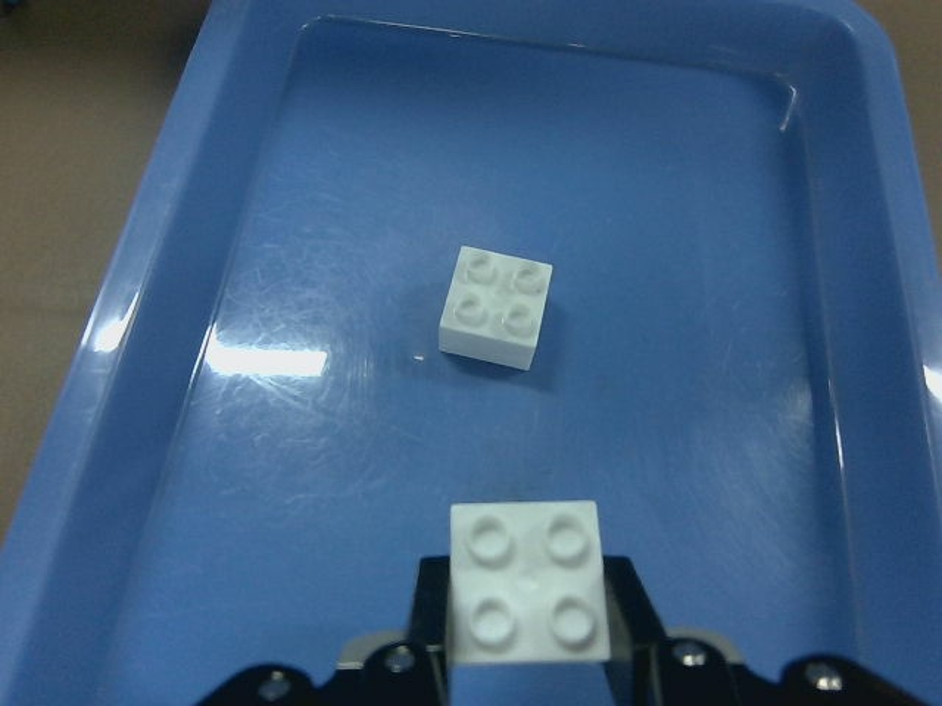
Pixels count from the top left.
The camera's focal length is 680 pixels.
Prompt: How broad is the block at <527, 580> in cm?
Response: 3 cm

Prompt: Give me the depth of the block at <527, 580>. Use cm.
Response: 14 cm

